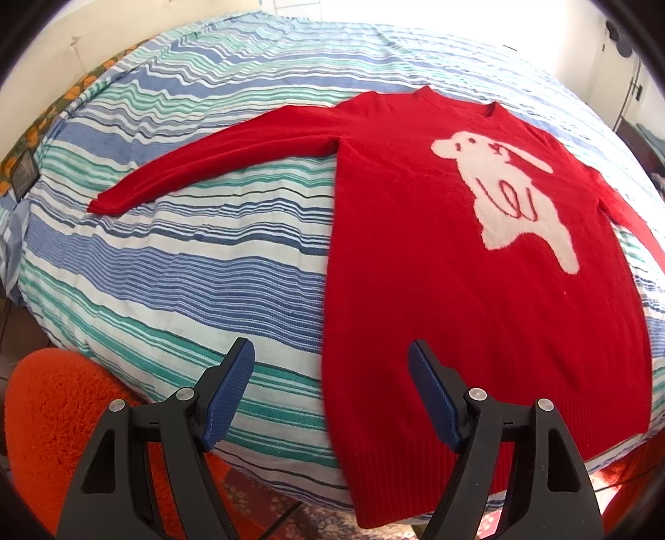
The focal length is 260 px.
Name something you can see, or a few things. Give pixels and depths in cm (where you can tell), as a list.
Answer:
- striped bed cover (187,270): 16.6 cm
- orange shaggy rug (58,416)
- red knit sweater (437,270): 15.7 cm

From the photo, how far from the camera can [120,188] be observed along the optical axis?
0.242 metres

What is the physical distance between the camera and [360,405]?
0.118m

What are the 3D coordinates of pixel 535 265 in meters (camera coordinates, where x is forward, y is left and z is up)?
(0.153, -0.162, 0.007)

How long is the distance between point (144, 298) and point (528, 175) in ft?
1.283

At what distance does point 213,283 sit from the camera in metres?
0.160

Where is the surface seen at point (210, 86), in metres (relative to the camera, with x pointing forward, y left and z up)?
(0.373, 0.242, 0.381)

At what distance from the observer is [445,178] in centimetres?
20.4

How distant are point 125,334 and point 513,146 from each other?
17.81 inches

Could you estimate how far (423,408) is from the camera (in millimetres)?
115

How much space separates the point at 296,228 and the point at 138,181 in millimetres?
246

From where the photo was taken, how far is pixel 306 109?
0.276m

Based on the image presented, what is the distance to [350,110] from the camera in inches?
11.18

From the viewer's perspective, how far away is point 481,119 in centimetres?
27.7

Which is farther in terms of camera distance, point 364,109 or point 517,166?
point 364,109

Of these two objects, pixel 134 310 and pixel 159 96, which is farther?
pixel 159 96

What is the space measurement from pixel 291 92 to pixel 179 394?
41.8cm
